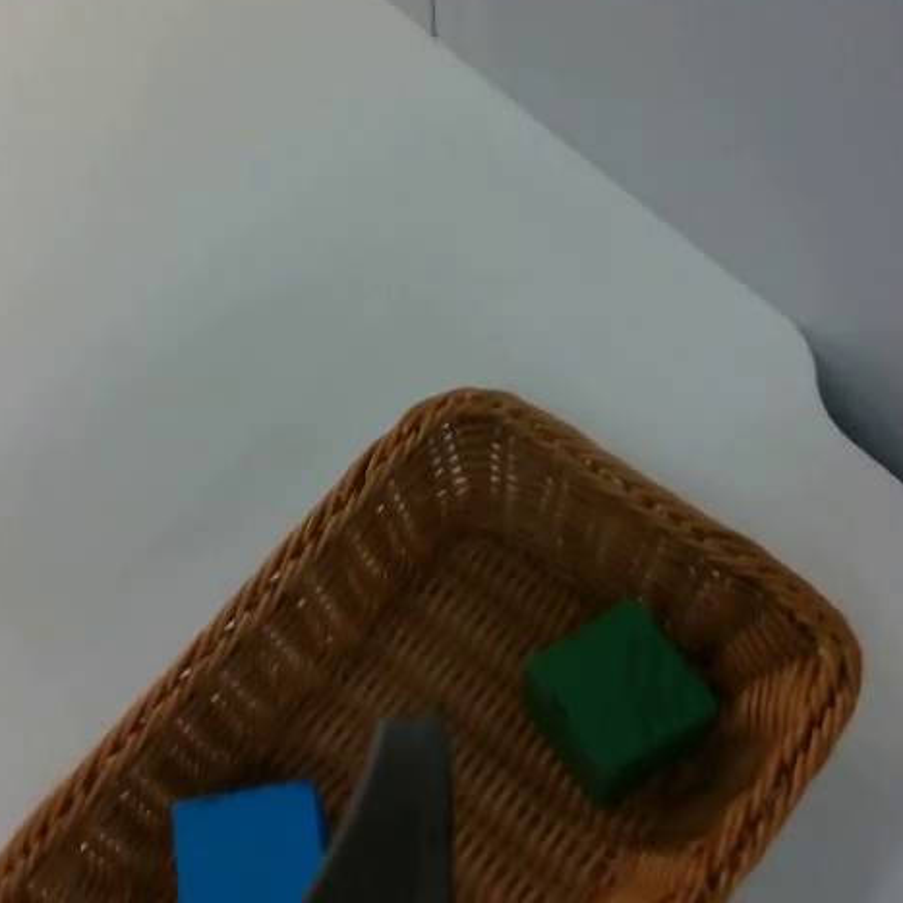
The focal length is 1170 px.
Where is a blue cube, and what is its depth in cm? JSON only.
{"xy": [250, 842], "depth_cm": 39.9}
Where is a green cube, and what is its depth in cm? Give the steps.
Pixel: (619, 697)
Edges: (552, 747), (680, 650)
Size in pixels = √((680 - 552)² + (747 - 650)²) = 161 px
Actual size ≈ 6.1 cm
Distance from the camera = focal length × actual size / size in pixels = 1170 × 6.1 / 161 = 44.3 cm
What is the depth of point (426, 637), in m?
0.483
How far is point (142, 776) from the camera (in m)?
0.429
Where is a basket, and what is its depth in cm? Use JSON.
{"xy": [327, 536], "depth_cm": 45.0}
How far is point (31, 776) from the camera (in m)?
0.481
